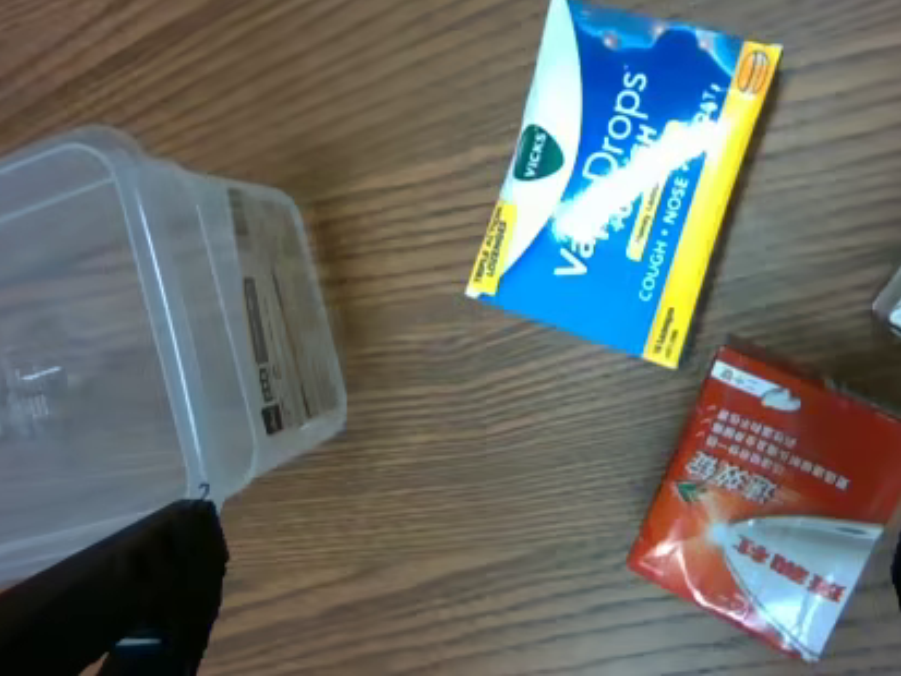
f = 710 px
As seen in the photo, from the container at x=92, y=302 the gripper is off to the right.
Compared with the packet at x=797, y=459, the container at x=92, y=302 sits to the left in the photo.
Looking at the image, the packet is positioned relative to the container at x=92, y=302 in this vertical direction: down.
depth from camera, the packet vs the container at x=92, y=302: closer
